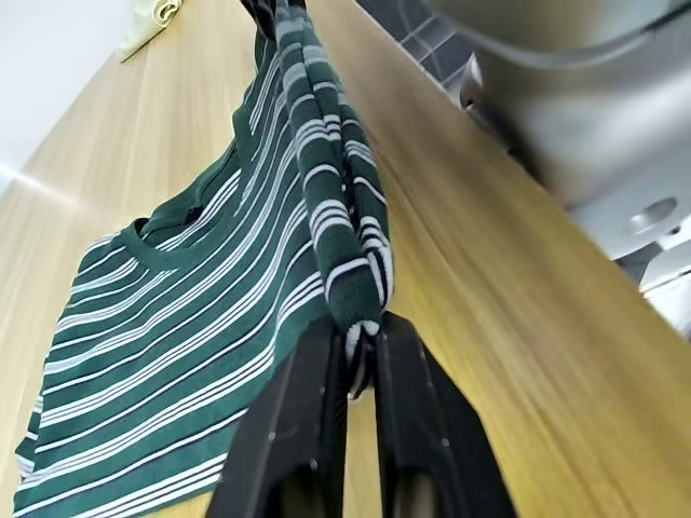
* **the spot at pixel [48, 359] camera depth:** 24.5 centimeters.
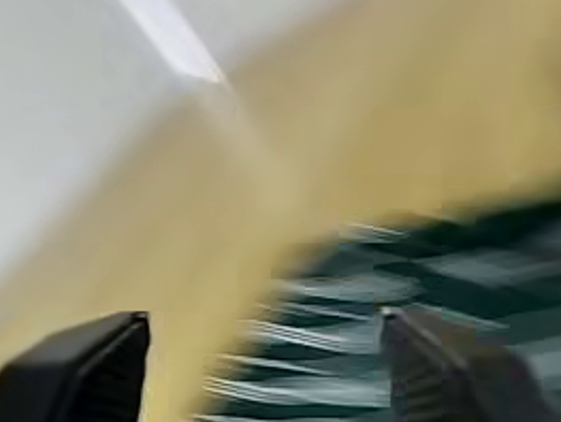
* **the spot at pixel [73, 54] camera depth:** 90.0 centimeters.
